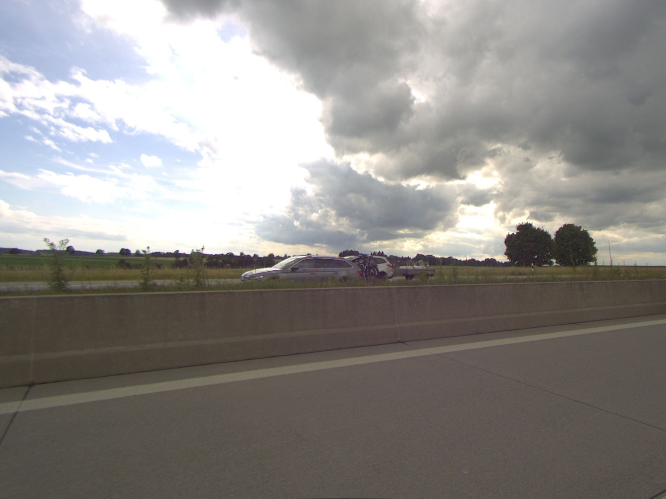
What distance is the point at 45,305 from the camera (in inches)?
187

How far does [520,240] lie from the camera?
182 ft

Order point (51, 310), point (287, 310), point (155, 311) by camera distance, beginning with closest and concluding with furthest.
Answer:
1. point (51, 310)
2. point (155, 311)
3. point (287, 310)

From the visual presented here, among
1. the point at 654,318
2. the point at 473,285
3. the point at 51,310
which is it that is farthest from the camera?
the point at 654,318

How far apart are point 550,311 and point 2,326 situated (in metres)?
9.49

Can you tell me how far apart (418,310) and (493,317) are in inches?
75.5

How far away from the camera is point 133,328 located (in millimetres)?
5082

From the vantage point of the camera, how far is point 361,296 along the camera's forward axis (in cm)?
673

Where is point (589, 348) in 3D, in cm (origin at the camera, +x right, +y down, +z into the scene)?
(412, 152, 641)

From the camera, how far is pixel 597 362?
552 cm

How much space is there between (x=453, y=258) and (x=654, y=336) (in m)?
4.16

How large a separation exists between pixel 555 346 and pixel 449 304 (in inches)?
74.2

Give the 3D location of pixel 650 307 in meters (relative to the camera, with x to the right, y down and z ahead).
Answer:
(8.91, 1.56, 11.12)

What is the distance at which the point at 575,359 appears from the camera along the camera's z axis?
567 cm

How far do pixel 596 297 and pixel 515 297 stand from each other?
305cm

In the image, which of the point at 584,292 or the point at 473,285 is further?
the point at 584,292

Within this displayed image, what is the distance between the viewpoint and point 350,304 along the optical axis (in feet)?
21.7

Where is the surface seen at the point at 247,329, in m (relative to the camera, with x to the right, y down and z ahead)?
(-1.18, 1.06, 5.72)

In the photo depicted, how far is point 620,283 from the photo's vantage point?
1059 centimetres

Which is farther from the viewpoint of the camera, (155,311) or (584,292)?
(584,292)

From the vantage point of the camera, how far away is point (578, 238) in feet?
199

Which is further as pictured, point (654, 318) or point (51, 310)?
point (654, 318)

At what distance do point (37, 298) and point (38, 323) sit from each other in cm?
27
